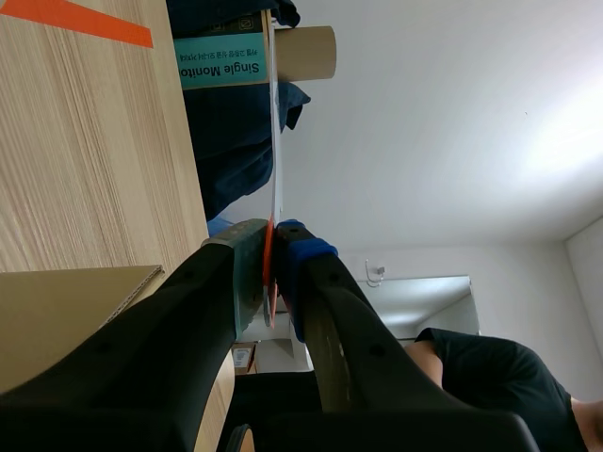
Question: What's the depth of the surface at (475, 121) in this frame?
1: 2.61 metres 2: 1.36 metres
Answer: 2: 1.36 metres

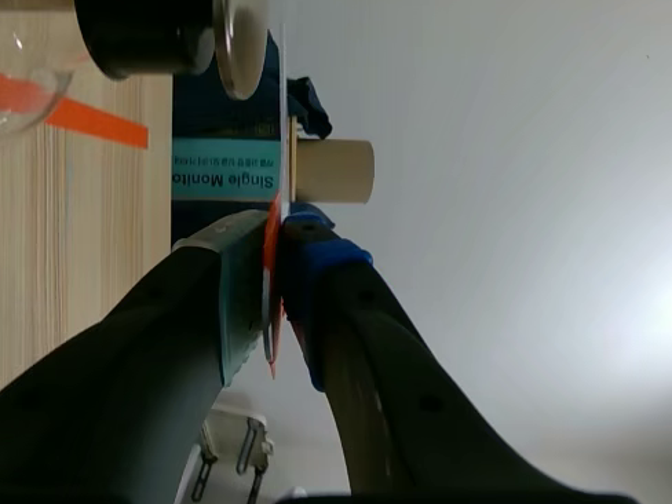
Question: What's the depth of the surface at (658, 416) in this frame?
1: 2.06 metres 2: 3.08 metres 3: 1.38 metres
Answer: 1: 2.06 metres

